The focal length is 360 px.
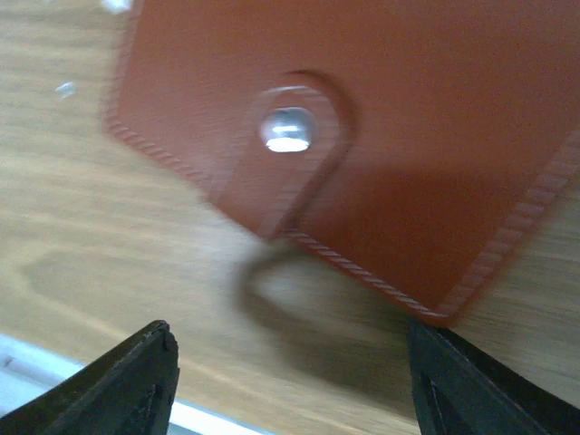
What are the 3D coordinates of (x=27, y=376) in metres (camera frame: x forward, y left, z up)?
(0.157, 0.118, -0.070)

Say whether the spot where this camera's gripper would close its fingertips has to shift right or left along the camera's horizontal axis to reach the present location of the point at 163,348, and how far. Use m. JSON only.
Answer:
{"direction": "left", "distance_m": 0.033}

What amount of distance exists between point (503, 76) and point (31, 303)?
0.18 m

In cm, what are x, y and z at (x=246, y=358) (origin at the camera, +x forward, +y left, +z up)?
(11.7, 1.5, -4.6)

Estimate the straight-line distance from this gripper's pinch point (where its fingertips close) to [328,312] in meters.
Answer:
0.01

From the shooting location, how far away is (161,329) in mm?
89

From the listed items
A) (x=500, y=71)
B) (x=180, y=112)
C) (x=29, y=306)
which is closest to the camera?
(x=500, y=71)

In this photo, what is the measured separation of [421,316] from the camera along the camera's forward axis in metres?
0.08

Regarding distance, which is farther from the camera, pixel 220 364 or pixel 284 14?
pixel 220 364

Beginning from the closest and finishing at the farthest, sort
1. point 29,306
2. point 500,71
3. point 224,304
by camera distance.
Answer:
point 500,71
point 224,304
point 29,306

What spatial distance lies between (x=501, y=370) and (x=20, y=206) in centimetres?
16.5

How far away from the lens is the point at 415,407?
94 mm

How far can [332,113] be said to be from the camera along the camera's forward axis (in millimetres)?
75

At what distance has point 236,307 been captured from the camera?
0.11 m

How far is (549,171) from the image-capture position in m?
0.07

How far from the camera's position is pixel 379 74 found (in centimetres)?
7.1

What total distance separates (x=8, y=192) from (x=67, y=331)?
6.0cm

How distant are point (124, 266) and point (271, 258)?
0.06 m

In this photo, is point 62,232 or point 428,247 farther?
point 62,232

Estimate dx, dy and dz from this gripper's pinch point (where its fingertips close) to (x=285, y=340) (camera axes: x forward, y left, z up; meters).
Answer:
(0.015, 0.002, -0.005)

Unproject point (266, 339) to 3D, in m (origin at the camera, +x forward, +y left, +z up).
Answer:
(0.113, 0.008, -0.038)

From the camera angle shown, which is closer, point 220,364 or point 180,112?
point 180,112

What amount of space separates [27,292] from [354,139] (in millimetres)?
149

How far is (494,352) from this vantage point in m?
0.09

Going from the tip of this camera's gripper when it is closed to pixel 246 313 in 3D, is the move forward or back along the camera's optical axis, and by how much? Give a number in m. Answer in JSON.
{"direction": "forward", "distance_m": 0.017}

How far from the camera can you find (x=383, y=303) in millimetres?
98

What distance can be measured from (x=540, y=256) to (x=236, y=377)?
0.10m
